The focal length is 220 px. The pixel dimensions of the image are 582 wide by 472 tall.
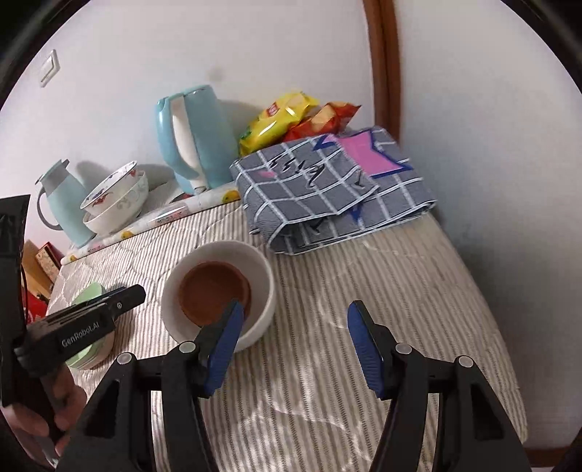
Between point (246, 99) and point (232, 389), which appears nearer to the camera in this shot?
point (232, 389)

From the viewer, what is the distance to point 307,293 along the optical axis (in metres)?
0.250

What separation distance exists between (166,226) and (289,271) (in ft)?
0.884

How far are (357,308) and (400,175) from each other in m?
0.262

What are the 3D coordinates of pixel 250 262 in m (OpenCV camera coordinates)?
(-0.046, 0.016, 0.229)

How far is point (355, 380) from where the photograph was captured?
0.591 ft

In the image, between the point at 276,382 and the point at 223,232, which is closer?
the point at 276,382

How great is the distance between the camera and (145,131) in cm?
39.8

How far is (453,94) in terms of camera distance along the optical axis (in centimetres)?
24.5

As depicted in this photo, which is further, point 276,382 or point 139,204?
point 139,204

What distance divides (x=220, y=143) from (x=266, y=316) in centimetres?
32.3

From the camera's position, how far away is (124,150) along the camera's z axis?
411 mm

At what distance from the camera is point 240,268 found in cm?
23.9

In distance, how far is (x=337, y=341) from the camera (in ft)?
0.685

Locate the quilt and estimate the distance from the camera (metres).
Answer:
(364, 291), 0.239 metres

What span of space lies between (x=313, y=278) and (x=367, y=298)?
0.221 feet

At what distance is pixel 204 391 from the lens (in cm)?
6.1

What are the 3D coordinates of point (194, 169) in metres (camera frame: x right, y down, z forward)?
(-0.170, -0.131, 0.332)
